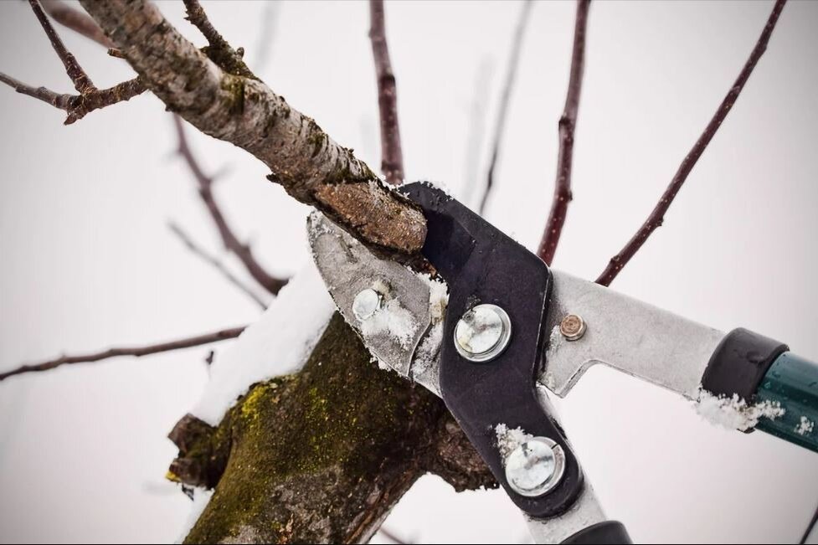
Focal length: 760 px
**Question:** Not the length, the width: how wide is the black rubber grip at (x=741, y=363)?
**Answer:** 36 millimetres.

**Question:** What distance separates the black rubber grip at (x=741, y=363) from the camera?
**Answer:** 329 millimetres.

**Question:** Roughly how long would you say the curved cutting blade at (x=396, y=305) is?
**Answer:** 114 millimetres.

**Question:** Can I get the width of the curved cutting blade at (x=396, y=305)?
**Answer:** 43 millimetres.

